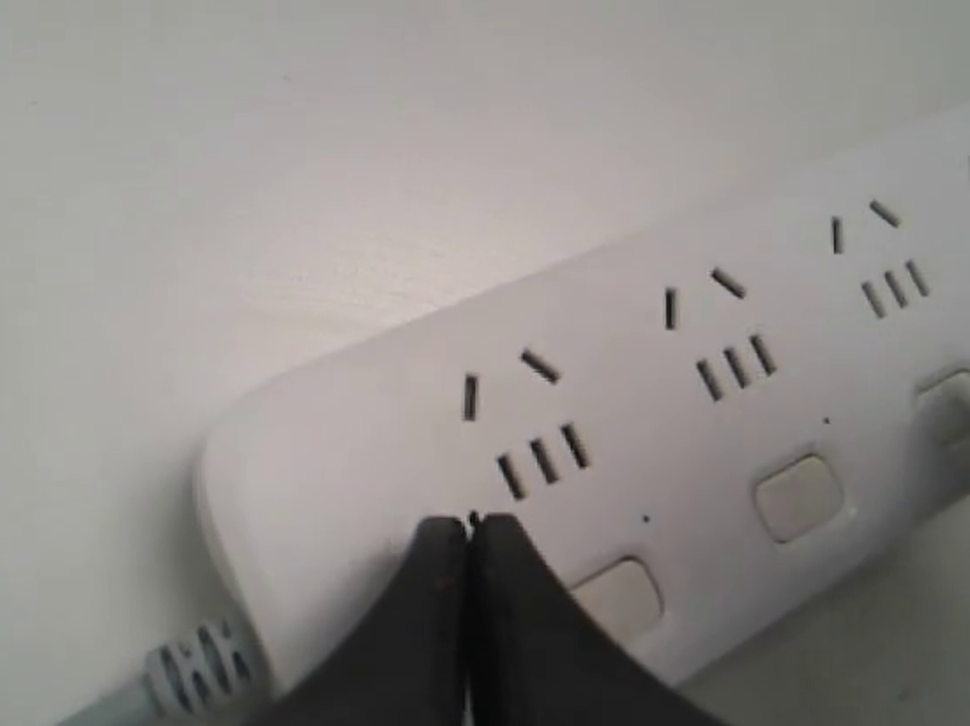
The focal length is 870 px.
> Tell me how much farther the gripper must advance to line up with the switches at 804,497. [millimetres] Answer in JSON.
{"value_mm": 42}
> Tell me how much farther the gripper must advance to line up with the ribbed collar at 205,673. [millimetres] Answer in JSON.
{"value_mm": 7}
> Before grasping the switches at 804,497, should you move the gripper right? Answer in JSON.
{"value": true}
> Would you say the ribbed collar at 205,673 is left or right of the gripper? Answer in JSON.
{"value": "left"}
